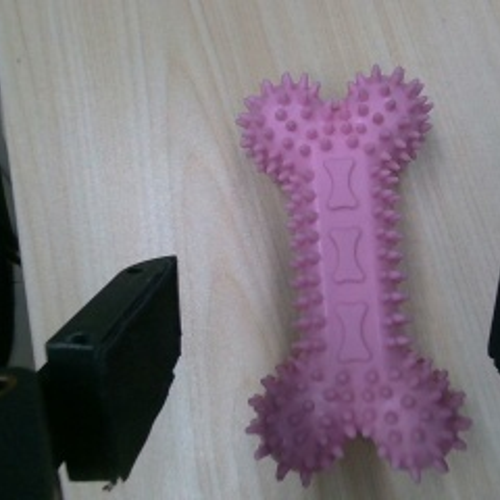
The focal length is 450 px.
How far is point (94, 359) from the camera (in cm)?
6.4
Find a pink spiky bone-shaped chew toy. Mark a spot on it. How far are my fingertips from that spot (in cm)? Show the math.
Where the fingertips would meet: at (326, 276), depth: about 11.2 cm
Pink spiky bone-shaped chew toy: at (355, 386), depth: about 11.7 cm
Ahead = object depth - fingertip depth = 11.7 - 11.2 = 0.5 cm
Right of the fingertips: about 0.8 cm
Down from the fingertips: about 2.9 cm
Straight-line distance = sqrt(ahead^2 + right^2 + down^2) = sqrt(0.5^2 + 0.8^2 + 2.9^2) = 3.0 cm
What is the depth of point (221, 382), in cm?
14.7
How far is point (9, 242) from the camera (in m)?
0.239
